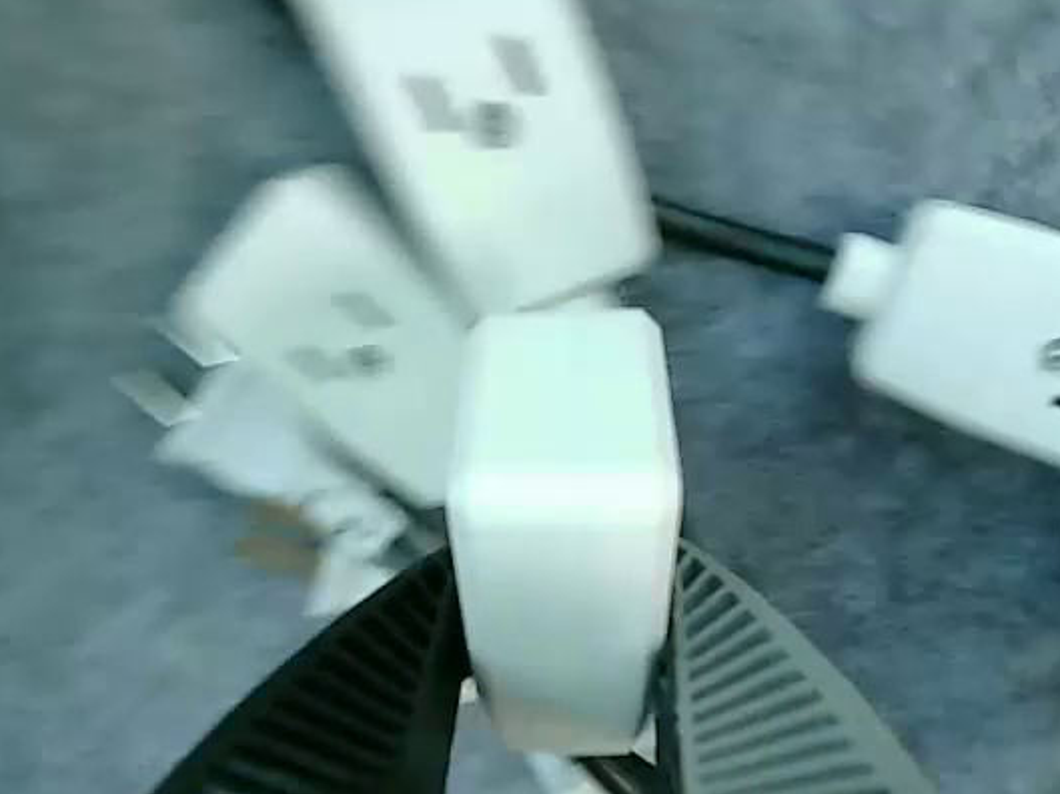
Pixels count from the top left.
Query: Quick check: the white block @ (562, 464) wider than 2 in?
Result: No.
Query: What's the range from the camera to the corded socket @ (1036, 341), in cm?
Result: 13.0 cm, roughly.
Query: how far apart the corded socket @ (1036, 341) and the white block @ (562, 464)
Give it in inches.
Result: It comes to 3.1 in.
